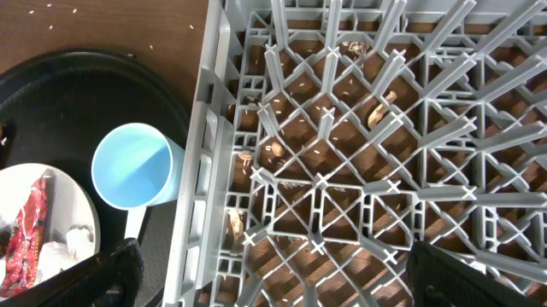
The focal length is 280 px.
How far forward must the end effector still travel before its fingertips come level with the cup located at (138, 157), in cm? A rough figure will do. 19 centimeters.
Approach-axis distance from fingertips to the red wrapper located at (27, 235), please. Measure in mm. About 173 millimeters.
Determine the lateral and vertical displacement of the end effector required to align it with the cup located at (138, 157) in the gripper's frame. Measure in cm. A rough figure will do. You'd move 14 centimeters to the left and 5 centimeters down.
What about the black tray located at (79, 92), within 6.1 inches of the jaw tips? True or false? False
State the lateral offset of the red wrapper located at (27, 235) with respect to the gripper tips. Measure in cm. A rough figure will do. My estimate is 28 centimeters to the left.
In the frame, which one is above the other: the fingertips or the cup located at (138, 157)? In the frame, the cup located at (138, 157) is above the fingertips.
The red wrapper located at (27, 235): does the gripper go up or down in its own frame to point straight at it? Shift down.
